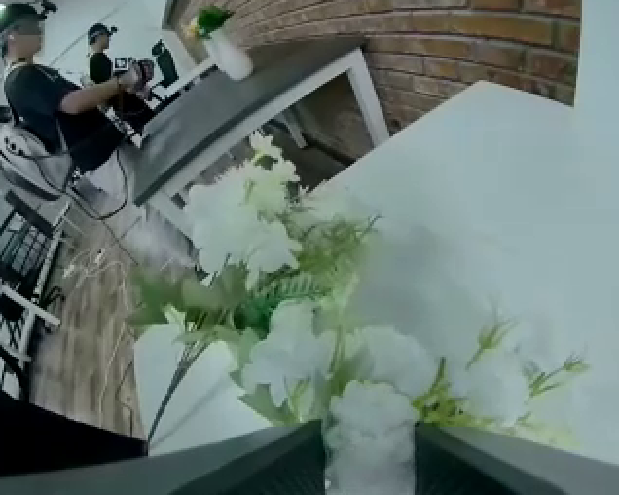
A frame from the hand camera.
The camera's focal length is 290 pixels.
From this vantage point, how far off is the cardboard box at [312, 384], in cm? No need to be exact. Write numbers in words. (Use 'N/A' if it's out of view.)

N/A

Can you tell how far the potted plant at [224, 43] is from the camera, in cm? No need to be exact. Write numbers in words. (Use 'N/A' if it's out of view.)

ninety-six centimetres

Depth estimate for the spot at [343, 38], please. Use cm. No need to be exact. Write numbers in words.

eighty-two centimetres

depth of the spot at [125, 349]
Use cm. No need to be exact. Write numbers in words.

one hundred eighty centimetres

